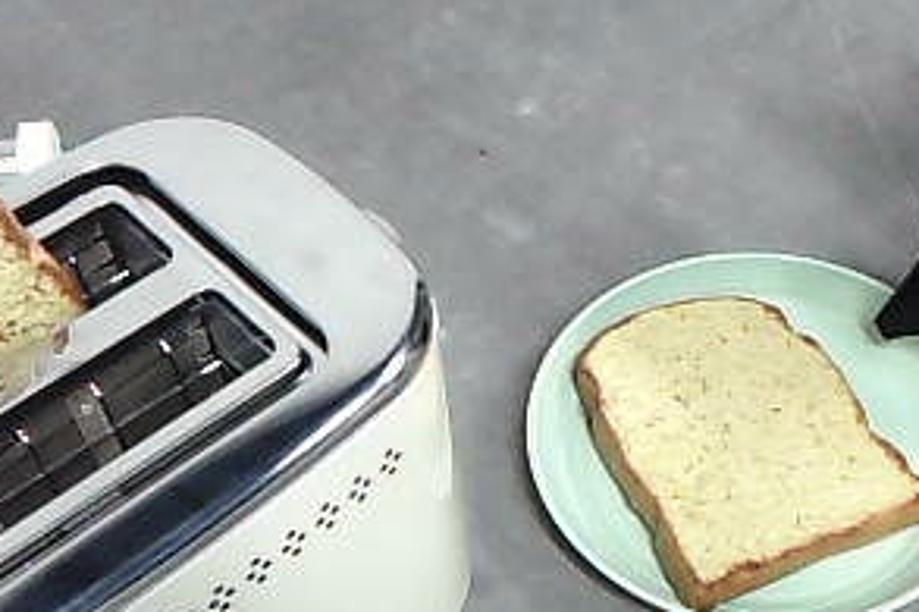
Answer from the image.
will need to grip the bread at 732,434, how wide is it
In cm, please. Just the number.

10.8

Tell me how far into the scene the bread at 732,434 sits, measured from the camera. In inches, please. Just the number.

23.9

